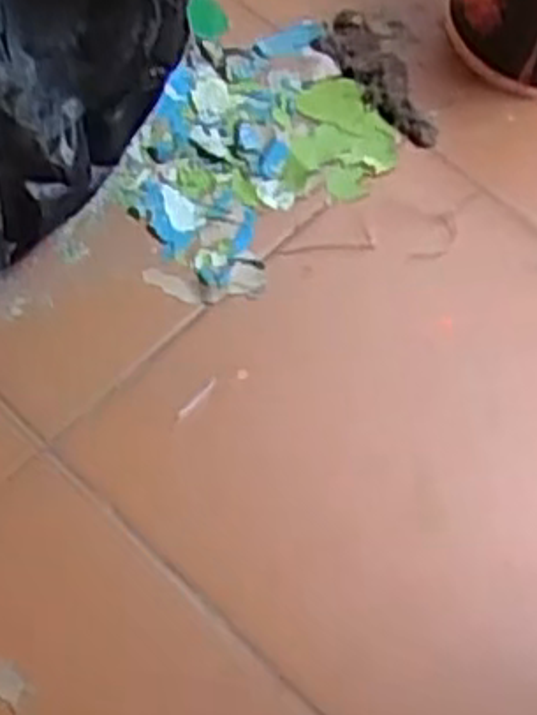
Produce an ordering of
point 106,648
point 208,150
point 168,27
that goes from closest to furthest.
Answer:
point 106,648 → point 168,27 → point 208,150

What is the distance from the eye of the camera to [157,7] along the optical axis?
2.737ft

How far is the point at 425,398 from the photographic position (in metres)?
0.87

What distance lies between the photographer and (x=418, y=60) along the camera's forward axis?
1.03 meters

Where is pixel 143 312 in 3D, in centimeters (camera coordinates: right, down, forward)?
(-9.5, -3.4, 88.2)

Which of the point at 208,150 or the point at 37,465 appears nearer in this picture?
the point at 37,465

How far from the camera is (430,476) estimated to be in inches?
33.55

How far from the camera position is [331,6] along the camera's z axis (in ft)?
4.05

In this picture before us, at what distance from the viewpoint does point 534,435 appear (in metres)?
0.87

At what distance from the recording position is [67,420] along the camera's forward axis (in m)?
0.84

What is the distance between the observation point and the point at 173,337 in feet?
2.87

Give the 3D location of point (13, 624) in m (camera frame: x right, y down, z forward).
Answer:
(-0.169, 0.177, 0.765)

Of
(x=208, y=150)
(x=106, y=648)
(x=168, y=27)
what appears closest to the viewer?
(x=106, y=648)

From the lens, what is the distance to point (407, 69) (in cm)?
102.1

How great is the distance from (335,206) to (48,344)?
25.7 cm

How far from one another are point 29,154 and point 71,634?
34.1cm

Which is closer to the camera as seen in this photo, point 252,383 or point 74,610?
point 74,610

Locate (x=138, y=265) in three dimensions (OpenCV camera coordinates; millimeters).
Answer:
(-101, -72, 904)

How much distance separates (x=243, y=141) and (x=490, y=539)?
373 mm

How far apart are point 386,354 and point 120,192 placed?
25.1 cm

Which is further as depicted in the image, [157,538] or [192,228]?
[192,228]

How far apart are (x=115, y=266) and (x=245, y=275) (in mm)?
101

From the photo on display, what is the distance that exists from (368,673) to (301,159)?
0.41 meters
